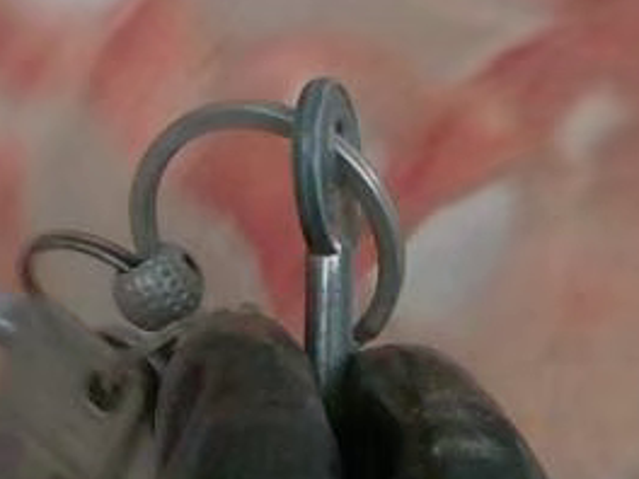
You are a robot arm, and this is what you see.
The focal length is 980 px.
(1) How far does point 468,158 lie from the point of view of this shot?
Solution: The depth is 0.173 m.
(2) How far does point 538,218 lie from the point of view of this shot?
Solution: The depth is 0.172 m.
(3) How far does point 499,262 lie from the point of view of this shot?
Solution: The depth is 0.177 m.
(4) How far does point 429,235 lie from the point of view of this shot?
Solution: The depth is 0.180 m.
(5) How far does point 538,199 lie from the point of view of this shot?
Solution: The depth is 0.171 m.
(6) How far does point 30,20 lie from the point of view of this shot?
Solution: The depth is 0.197 m.
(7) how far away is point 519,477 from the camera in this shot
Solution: Roughly 0.068 m from the viewpoint.
